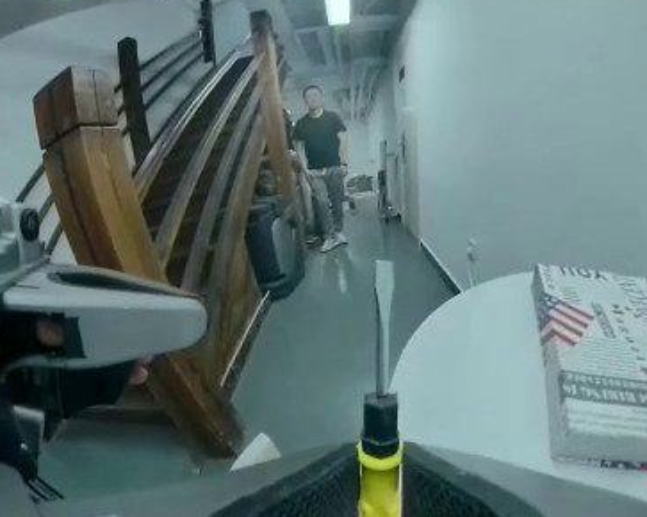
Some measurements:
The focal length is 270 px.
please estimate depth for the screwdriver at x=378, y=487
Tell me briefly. I'd say 8.3 cm.
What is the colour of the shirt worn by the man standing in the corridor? The man's shirt is black.
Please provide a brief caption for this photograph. Corridor with a wooden staircase
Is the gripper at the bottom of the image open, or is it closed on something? Closed on a screwdriver
